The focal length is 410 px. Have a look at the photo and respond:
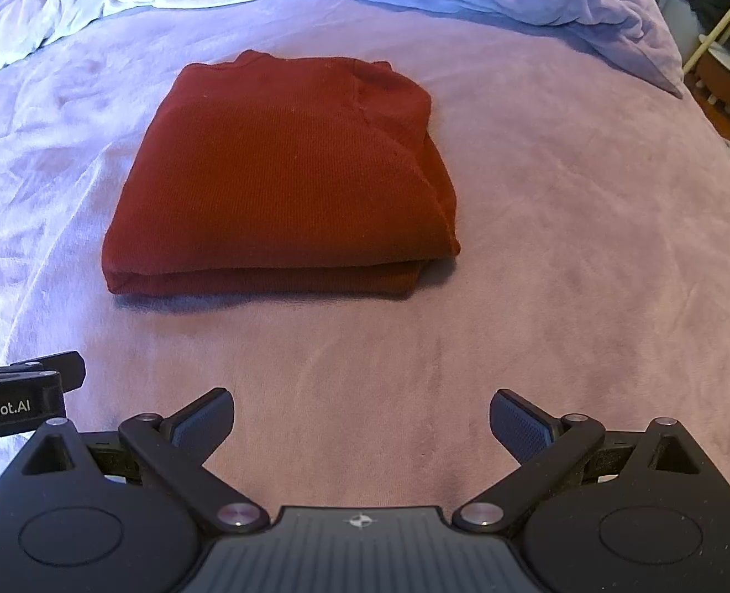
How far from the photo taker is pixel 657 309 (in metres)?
0.251

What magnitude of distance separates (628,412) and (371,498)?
0.169 meters

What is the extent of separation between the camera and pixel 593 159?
0.328m

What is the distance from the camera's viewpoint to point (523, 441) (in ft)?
0.335

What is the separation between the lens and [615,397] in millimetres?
222

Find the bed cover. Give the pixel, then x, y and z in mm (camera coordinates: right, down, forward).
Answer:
(576, 253), at (156, -31, 275)

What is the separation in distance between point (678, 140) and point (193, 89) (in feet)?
1.729

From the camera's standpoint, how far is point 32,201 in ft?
0.997

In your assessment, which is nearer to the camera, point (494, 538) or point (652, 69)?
point (494, 538)

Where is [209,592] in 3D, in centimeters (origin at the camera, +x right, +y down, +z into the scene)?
(-1.9, 3.7, 3.9)

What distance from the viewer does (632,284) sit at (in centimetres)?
26.2

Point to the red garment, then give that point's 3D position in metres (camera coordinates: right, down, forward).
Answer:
(283, 177), at (-0.050, -0.073, 0.244)

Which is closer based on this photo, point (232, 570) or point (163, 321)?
point (232, 570)

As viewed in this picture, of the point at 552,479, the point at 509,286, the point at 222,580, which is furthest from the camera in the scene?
the point at 509,286

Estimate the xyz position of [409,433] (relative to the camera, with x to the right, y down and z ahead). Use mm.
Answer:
(24, 75, 216)

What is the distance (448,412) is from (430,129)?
241 mm

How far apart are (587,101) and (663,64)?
0.194 metres

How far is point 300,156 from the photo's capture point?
9.90 inches

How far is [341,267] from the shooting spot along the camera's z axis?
252mm
